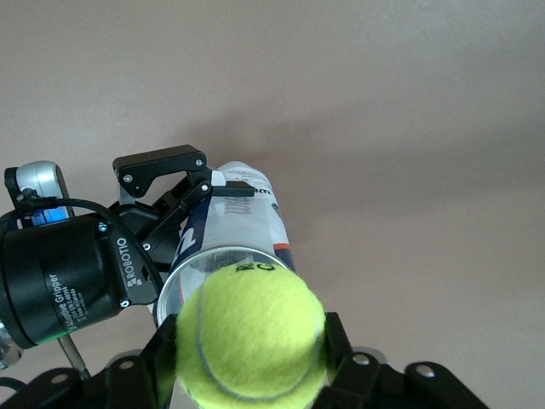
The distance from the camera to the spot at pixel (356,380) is 10.0 cm.
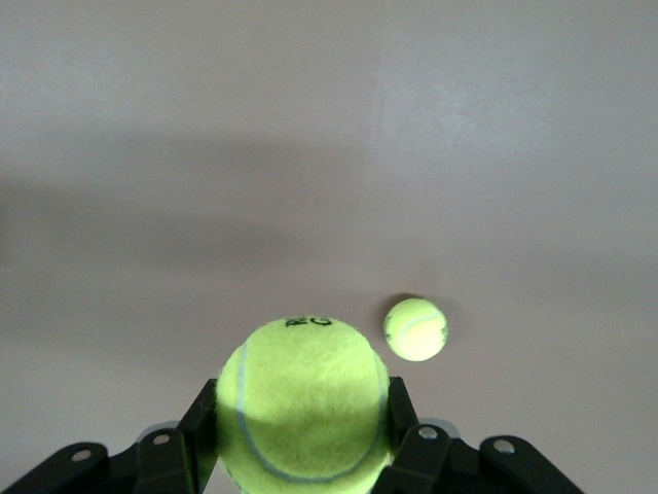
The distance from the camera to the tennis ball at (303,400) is 12.5 cm.
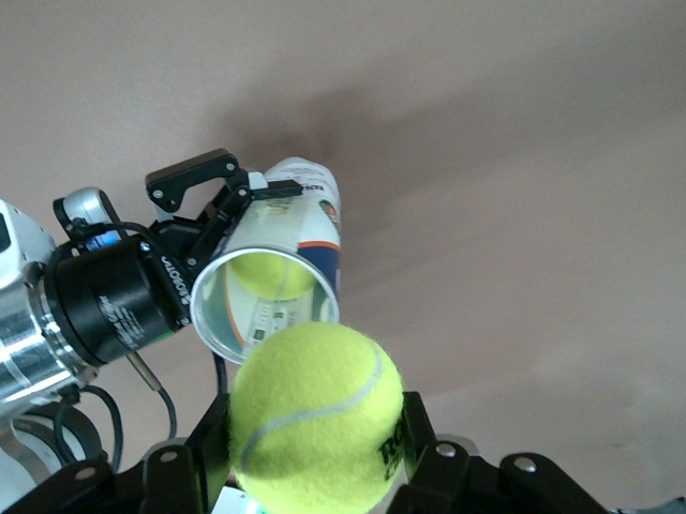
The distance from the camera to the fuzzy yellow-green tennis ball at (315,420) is 12.1 cm.
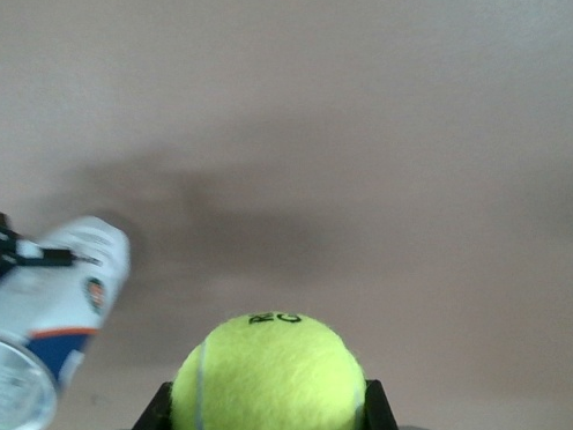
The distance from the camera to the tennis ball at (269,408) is 12.4 cm.
